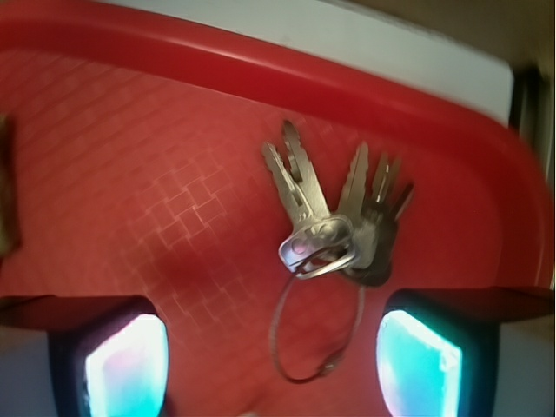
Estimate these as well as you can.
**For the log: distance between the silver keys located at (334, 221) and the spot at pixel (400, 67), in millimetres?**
85

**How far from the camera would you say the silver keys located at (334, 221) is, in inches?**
4.6

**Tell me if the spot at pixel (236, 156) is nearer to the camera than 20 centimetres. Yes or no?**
Yes

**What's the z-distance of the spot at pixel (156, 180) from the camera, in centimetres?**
12.0

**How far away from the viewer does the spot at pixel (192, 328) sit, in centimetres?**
11.9

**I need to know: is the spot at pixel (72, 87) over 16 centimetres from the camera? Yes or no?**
No

